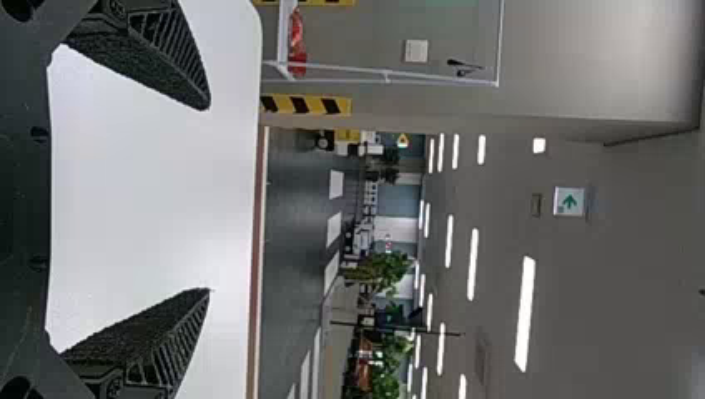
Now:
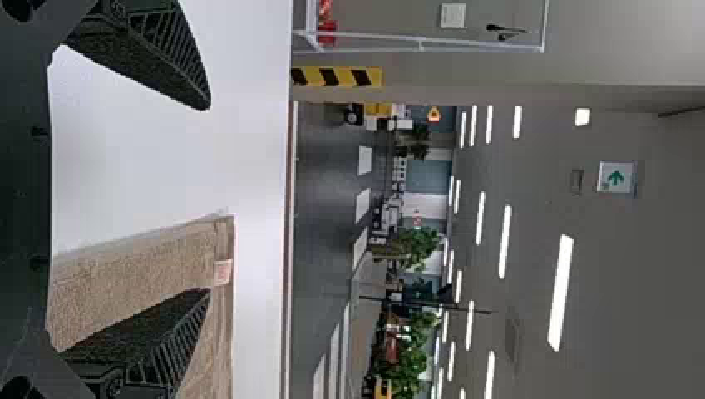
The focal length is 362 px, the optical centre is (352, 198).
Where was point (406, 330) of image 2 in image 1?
[378, 355]
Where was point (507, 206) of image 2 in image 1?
[474, 230]
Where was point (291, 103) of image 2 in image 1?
[263, 129]
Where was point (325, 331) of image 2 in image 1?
[295, 359]
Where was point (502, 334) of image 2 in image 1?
[472, 357]
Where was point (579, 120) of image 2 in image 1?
[536, 148]
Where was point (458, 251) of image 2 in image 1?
[428, 274]
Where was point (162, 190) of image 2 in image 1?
[139, 216]
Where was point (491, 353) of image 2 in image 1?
[462, 376]
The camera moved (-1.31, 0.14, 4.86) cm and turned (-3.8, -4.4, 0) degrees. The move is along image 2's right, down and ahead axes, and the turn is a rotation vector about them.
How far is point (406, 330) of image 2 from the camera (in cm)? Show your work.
Same point in image 1: (378, 355)
Lens distortion: small
With the camera's turn undone = (378, 355) rotated by (3.8, 4.4, 0) degrees = (405, 328)
Parallax in y = 328 - 330 = -2 px, too small to triangulate
Depth by eye ~ 1024.7 cm
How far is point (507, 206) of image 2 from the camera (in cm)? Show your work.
Same point in image 1: (474, 230)
Lens distortion: small
With the camera's turn undone = (474, 230) rotated by (3.8, 4.4, 0) degrees = (505, 206)
Parallax in x = 505 - 507 = -2 px, too small to triangulate
Depth by eye ~ 629.3 cm
